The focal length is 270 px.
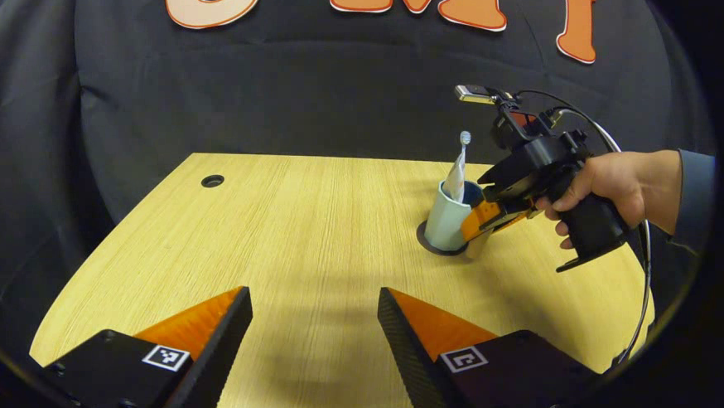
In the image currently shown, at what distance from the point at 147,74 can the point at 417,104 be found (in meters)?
0.698

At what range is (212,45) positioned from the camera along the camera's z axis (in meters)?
0.418

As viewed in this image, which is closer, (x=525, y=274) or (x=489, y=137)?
(x=525, y=274)

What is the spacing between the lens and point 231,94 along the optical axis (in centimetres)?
52.0

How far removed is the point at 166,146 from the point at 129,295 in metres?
0.526

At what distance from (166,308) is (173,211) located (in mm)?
257

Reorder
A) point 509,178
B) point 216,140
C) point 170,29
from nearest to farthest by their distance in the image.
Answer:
1. point 509,178
2. point 170,29
3. point 216,140

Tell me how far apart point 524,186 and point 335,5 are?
0.486 m

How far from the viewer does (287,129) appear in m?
0.608

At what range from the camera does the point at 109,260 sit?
0.308m

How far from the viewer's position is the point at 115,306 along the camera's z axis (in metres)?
0.246

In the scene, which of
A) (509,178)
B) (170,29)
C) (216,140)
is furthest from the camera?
(216,140)

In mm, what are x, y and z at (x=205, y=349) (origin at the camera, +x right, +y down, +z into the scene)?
(-57, 68, 76)

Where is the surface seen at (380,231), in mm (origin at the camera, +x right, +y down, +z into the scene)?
(35, 58, 486)

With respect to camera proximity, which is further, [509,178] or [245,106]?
[245,106]

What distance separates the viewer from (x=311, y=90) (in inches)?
21.00

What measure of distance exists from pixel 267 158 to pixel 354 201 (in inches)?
10.95

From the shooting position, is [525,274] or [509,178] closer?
[509,178]

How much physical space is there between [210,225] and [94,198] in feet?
2.081

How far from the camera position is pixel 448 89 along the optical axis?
21.38 inches

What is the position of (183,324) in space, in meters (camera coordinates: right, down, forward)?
(-0.077, 0.066, 0.090)

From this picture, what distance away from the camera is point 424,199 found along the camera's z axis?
1.920 ft

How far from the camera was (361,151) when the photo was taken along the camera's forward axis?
676 mm
